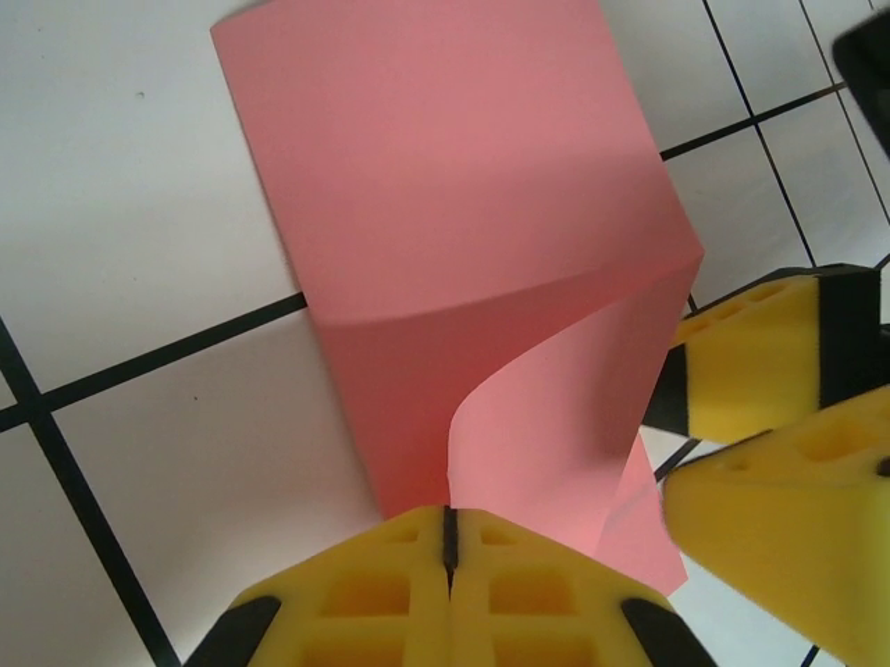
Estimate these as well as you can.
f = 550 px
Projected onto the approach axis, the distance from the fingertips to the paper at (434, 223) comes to 8cm.
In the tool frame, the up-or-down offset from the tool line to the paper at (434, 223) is 3cm up.
